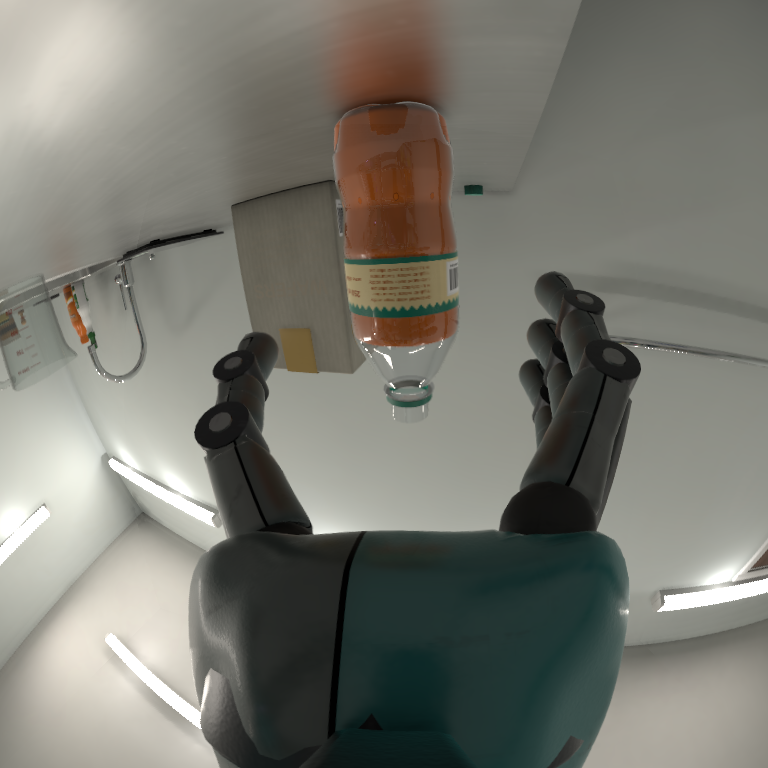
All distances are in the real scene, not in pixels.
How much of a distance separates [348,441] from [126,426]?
1.404m

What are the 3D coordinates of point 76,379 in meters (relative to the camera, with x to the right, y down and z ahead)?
(-1.991, -0.029, 1.492)

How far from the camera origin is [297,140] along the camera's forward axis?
147 millimetres

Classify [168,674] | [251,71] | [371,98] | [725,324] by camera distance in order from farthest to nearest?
[168,674] → [725,324] → [371,98] → [251,71]

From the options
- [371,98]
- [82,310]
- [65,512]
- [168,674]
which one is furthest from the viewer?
[65,512]

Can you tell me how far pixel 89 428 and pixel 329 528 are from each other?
6.513 feet

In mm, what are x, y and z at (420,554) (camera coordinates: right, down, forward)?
(4, 20, 35)

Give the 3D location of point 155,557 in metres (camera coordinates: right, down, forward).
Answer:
(-1.603, 1.217, 1.713)

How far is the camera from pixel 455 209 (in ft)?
1.678

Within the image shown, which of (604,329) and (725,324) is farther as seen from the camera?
(725,324)

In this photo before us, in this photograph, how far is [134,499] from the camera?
202.7cm

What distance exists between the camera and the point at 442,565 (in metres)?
0.033

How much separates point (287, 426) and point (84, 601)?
7.514 ft

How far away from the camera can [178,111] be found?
0.238 ft

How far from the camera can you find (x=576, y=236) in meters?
0.460

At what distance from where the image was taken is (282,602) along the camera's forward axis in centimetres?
3.0

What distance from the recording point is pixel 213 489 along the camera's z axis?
0.237 feet

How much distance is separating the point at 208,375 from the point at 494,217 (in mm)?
885

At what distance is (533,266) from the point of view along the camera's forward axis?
512mm

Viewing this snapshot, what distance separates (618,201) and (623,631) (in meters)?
0.623

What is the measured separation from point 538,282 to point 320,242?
292 millimetres

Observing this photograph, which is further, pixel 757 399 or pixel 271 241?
pixel 757 399
